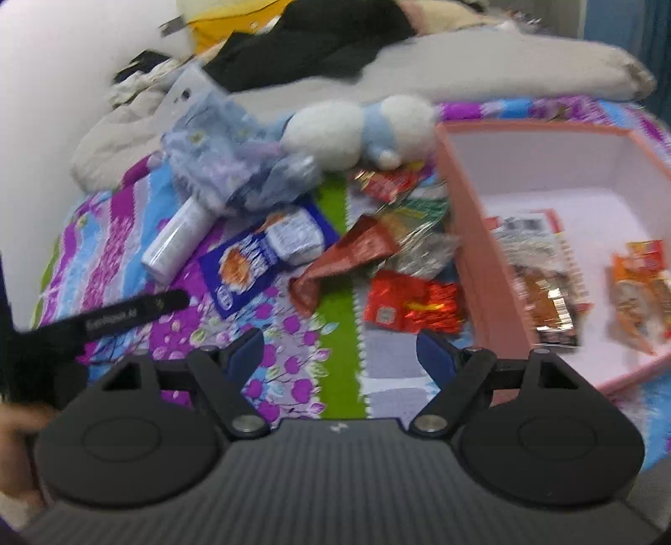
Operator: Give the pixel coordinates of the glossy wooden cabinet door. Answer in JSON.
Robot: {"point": null}
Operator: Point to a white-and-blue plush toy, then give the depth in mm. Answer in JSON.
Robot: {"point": [361, 130], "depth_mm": 408}
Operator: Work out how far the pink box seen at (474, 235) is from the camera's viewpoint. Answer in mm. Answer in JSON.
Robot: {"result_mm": 251}
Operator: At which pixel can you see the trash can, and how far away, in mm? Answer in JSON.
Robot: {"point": null, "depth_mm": null}
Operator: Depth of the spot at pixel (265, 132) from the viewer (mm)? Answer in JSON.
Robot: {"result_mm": 460}
